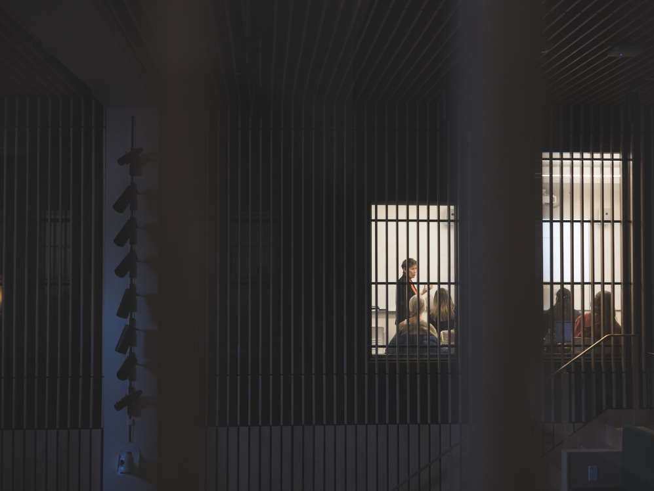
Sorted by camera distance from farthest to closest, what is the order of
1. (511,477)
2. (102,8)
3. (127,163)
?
(127,163) > (102,8) > (511,477)

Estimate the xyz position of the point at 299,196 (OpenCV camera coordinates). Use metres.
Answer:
(-0.24, -0.42, 4.26)

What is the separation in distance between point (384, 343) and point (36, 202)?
3.13 metres

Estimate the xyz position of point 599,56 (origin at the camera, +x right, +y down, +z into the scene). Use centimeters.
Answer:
(177, -122, 321)

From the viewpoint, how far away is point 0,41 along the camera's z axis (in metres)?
3.08

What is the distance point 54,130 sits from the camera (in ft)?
13.6

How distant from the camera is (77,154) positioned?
4169mm

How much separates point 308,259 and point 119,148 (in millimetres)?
1779

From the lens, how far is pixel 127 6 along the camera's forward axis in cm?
257

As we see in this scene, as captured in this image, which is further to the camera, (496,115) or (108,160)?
(108,160)

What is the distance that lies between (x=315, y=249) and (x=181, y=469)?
151 inches

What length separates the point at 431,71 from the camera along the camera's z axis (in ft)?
11.7

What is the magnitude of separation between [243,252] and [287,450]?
1.68 m

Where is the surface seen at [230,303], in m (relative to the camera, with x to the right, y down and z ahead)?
(-0.81, 0.49, 4.21)

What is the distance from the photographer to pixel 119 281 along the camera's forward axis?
3982 mm

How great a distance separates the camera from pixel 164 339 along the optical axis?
16.4 inches

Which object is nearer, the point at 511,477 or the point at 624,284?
the point at 511,477

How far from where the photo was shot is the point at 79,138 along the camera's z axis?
164 inches

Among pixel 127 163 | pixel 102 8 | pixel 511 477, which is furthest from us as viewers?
pixel 127 163

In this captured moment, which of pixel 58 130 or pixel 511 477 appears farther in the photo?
pixel 58 130

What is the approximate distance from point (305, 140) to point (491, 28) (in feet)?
12.6

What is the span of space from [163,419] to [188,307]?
9 cm

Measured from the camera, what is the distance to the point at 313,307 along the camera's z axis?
166 inches
